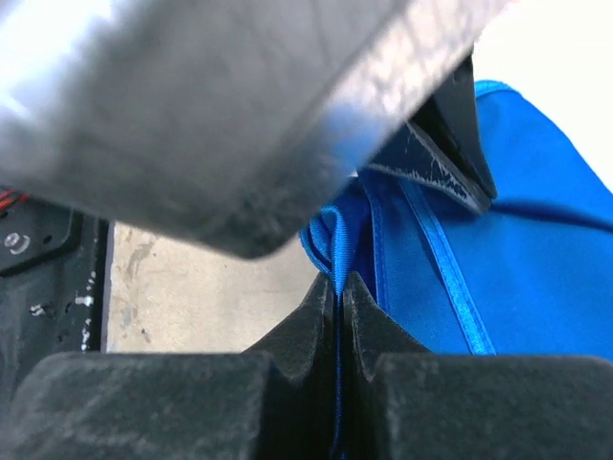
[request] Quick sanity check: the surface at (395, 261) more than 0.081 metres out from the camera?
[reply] yes
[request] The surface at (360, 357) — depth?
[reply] 7.3 centimetres
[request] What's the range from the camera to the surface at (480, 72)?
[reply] 23.2 centimetres
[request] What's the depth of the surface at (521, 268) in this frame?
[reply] 16.0 centimetres
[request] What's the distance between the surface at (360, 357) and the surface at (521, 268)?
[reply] 11.6 centimetres
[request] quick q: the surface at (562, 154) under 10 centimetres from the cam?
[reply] no
